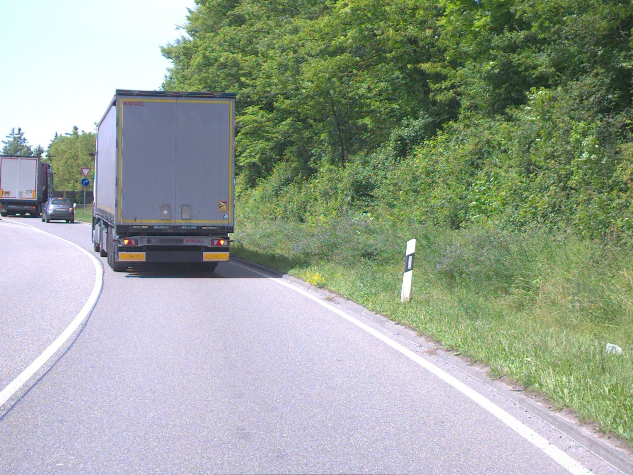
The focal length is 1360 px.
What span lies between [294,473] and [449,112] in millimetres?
31757

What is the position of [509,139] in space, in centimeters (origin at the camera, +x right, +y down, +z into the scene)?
(412, -208, 2905)

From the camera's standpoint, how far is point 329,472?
7.93 m

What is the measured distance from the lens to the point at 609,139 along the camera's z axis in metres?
21.1

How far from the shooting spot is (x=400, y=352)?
14249mm

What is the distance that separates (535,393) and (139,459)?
144 inches

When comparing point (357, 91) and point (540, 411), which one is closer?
point (540, 411)

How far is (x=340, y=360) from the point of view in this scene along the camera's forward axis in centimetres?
1362

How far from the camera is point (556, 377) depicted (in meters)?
10.7

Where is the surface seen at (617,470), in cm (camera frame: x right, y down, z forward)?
(176, 135, 794)

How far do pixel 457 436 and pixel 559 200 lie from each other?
49.5 feet

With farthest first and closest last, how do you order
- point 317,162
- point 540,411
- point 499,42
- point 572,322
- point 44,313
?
point 317,162
point 499,42
point 44,313
point 572,322
point 540,411

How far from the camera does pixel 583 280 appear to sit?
16.8 m

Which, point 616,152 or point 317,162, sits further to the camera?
point 317,162

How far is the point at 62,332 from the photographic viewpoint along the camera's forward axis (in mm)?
16386

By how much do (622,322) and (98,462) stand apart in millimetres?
9137

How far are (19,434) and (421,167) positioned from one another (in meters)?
24.5

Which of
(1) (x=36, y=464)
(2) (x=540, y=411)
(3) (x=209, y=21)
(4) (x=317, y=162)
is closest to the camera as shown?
(1) (x=36, y=464)

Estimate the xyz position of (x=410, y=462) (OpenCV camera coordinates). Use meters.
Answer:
(0.56, 1.34, 8.12)

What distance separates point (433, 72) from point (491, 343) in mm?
26723

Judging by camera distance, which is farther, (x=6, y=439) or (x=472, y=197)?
(x=472, y=197)

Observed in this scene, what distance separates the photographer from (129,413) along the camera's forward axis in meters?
10.1

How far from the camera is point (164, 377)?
12.2 metres
